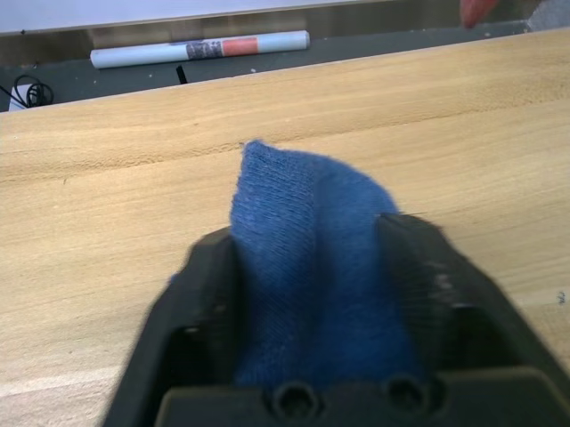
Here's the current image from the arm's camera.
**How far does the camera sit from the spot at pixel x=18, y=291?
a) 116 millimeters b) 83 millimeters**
a

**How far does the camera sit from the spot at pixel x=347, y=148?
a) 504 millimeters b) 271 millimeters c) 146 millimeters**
c

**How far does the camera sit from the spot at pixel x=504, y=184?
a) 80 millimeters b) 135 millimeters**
b

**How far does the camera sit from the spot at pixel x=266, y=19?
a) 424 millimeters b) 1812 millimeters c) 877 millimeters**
c

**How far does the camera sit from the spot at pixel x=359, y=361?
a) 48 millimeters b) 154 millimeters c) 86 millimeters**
c

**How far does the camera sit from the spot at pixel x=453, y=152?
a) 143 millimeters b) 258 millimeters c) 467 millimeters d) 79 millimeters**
a

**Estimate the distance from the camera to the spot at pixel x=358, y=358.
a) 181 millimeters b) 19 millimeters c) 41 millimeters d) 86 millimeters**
d

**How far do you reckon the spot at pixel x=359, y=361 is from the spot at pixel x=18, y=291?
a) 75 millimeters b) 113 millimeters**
b

